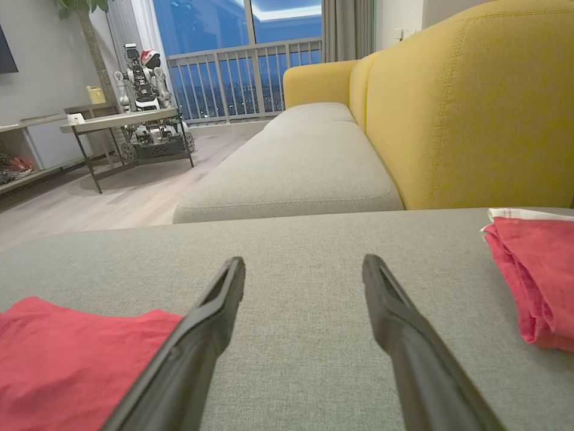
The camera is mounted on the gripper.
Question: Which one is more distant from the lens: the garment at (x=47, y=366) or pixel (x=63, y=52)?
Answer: pixel (x=63, y=52)

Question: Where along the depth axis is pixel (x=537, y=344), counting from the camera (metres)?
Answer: 0.196 m

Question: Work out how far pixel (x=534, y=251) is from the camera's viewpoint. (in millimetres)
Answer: 240 mm

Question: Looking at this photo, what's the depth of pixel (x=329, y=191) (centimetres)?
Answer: 67.5 cm

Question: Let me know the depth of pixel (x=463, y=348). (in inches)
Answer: 8.4 in

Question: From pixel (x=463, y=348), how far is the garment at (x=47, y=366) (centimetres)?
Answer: 30.6 cm

